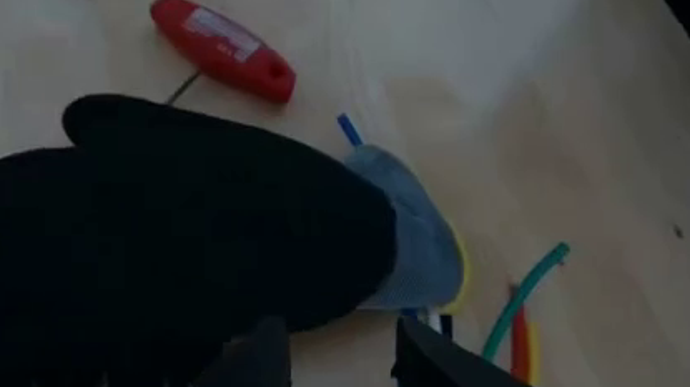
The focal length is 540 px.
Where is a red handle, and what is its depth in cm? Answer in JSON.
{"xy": [220, 45], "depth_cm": 24.3}
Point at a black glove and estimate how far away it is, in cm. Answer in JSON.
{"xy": [87, 258], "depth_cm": 16.7}
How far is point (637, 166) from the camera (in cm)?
27.7
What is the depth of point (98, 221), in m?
0.17
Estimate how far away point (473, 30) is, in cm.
29.8
